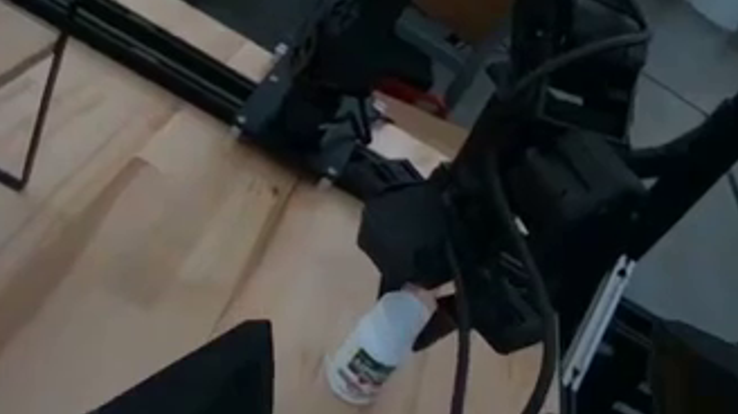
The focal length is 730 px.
**Question:** Find the distance between point (617, 410) and the camera. Answer in a sentence.
**Answer:** Looking through the camera, point (617, 410) is about 86.7 cm away.

**Question:** Find the distance between point (469, 286) and the camera. Answer in a sentence.
**Answer:** Looking through the camera, point (469, 286) is about 47.5 cm away.

**Question:** Find the distance between point (178, 230) and the camera. Answer in a sentence.
**Answer:** Looking through the camera, point (178, 230) is about 64.4 cm away.

**Question:** Find the distance between point (725, 223) and the camera. Answer in a sentence.
**Answer:** Looking through the camera, point (725, 223) is about 382.9 cm away.

**Question:** Find the distance between point (210, 412) and the camera. Answer in a sentence.
**Answer:** Looking through the camera, point (210, 412) is about 7.9 cm away.

**Question:** Find the distance between point (21, 262) and the camera. Answer in a sentence.
**Answer:** Looking through the camera, point (21, 262) is about 54.6 cm away.

